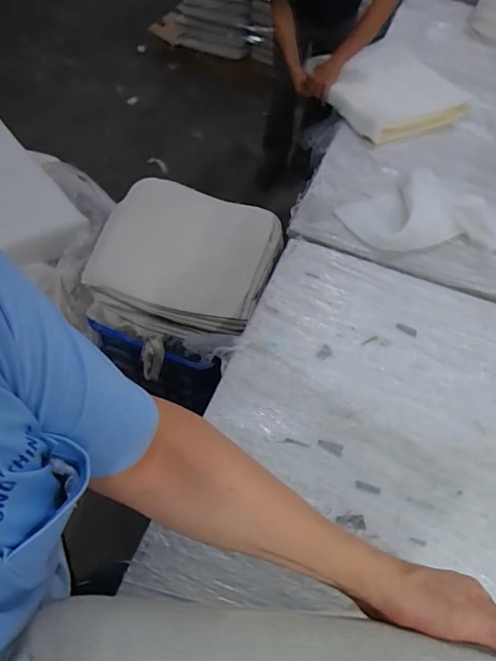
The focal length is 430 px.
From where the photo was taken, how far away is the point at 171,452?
1.223ft

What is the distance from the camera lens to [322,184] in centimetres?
134.1

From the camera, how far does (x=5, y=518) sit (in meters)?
0.241

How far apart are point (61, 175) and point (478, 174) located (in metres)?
1.490

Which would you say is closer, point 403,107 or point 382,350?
point 382,350

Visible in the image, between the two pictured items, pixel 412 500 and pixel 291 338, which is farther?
pixel 291 338

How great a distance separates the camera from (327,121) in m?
1.624

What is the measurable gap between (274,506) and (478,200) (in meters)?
1.252

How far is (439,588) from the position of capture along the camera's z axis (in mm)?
361

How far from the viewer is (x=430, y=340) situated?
3.395 ft

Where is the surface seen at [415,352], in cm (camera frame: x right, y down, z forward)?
(39.4, 5.1, 101.3)

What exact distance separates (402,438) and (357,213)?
0.667m

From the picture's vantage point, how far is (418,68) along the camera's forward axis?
1.600 metres

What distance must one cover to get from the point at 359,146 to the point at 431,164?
23.7 centimetres

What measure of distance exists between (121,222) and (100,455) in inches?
46.62

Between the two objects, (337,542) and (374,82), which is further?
(374,82)

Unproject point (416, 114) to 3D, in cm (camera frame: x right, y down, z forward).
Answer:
(61.4, -78.9, 157.3)

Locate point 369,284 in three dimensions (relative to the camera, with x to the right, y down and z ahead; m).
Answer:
(0.314, -0.120, 1.112)

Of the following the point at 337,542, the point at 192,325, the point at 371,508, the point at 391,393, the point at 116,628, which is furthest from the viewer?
the point at 192,325

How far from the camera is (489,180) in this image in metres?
1.350

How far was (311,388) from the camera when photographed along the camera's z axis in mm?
935

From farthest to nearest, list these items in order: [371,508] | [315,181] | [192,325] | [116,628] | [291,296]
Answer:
[315,181]
[192,325]
[291,296]
[371,508]
[116,628]

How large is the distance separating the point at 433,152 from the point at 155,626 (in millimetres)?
1502
